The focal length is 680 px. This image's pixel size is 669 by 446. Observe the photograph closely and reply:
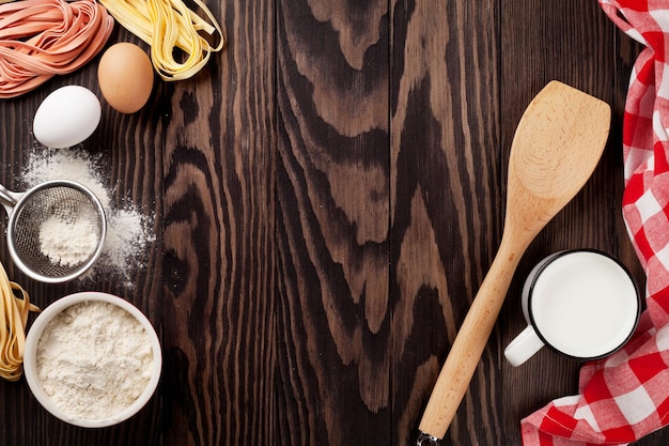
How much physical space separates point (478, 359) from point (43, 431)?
462mm

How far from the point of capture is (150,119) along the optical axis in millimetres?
730

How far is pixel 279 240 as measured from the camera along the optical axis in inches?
28.9

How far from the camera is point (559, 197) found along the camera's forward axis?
0.70 m

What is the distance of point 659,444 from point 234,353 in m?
0.47

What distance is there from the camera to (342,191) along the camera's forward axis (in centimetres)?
74

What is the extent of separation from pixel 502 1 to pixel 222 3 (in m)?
0.31

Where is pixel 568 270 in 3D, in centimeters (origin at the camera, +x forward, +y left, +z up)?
(69, -24, -5)

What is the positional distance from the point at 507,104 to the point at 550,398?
324 millimetres

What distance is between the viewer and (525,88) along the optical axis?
0.74 m

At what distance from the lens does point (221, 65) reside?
29.0 inches

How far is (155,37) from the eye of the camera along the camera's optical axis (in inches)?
27.9

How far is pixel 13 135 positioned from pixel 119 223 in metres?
0.15

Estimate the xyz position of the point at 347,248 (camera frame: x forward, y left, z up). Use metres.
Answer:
(0.73, -0.01, -0.03)

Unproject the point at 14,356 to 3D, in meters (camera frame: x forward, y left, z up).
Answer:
(0.70, 0.33, -0.14)

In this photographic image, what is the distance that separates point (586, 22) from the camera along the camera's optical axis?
75 cm

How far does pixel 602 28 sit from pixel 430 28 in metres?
0.19

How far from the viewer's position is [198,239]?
2.40ft
